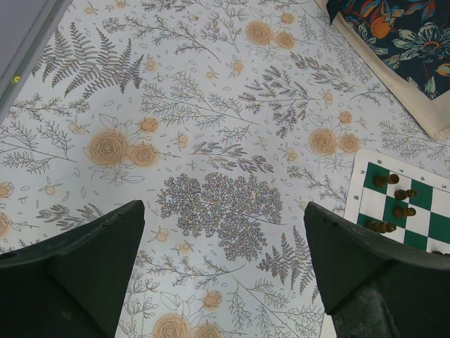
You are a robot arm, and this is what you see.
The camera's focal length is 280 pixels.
Please state whether the dark brown pawn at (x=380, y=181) is down or up from the board at (x=425, y=232) in the image frame.
Answer: Up.
To line up with the gripper, should the board at (x=425, y=232) travel right or left across the picture?
Answer: Left.
Does pushing the gripper 21 cm ahead make its fingertips undershoot the dark brown pawn? Write 1 for yes and 0 for no.
Answer: 0
